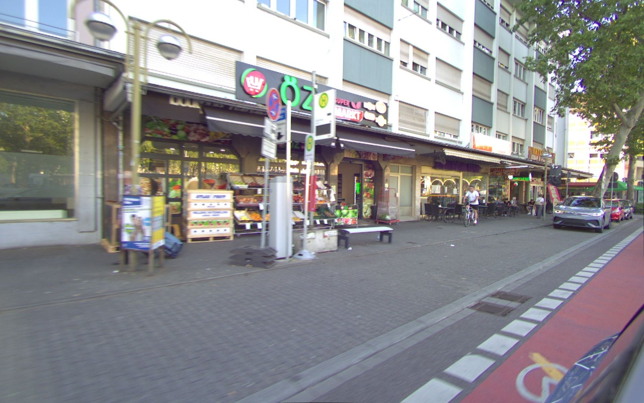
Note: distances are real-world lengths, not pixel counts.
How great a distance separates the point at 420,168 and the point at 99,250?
14.1 m

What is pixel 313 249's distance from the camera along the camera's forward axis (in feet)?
25.2

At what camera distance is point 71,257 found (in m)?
6.28

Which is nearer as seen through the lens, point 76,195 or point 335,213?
point 76,195

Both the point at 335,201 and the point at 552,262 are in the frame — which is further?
the point at 335,201

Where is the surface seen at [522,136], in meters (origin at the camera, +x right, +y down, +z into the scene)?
(16.05, -4.62, 26.11)

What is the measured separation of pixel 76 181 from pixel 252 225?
4699 millimetres

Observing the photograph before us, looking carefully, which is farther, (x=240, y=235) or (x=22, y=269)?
(x=240, y=235)

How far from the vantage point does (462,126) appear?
64.6 feet

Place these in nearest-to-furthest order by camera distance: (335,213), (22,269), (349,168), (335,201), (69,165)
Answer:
(22,269), (69,165), (335,213), (335,201), (349,168)

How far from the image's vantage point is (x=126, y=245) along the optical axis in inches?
218

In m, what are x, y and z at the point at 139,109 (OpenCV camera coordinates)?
(-3.54, -1.67, 6.61)

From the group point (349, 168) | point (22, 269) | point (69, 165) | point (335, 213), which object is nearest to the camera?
point (22, 269)

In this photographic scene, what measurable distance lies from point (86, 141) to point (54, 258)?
2882mm

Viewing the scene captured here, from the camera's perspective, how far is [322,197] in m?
11.4

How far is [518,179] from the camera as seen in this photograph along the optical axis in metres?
28.0

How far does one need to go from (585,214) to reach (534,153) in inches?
308

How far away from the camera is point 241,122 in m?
7.89

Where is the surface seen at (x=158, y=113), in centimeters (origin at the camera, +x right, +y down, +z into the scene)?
(-328, -166, 686)

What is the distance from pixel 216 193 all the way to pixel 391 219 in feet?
25.4

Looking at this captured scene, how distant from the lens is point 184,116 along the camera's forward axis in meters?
7.20

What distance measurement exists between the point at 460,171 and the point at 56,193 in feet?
60.7

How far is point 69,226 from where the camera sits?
764 cm
